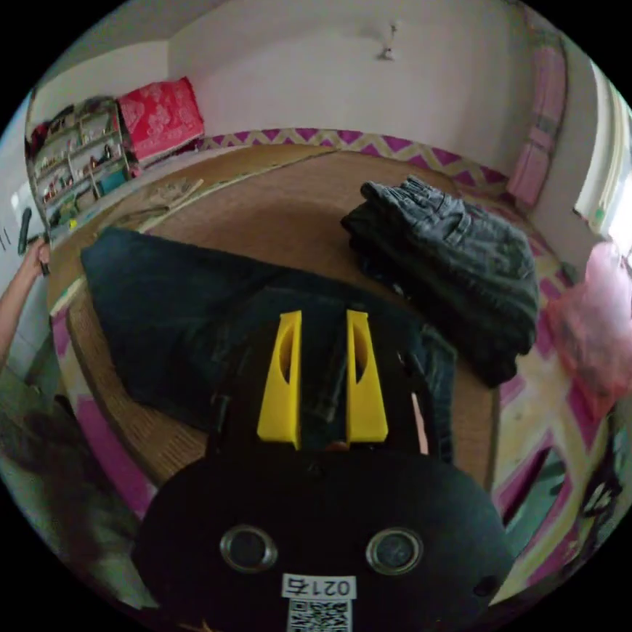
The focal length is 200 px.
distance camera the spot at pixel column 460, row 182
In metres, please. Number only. 1.064
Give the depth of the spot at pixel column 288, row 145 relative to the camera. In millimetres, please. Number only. 1432
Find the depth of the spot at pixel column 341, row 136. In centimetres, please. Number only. 133.0
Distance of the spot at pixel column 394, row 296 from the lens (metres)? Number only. 0.341
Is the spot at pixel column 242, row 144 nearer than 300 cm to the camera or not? Yes.
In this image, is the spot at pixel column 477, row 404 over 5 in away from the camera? Yes.
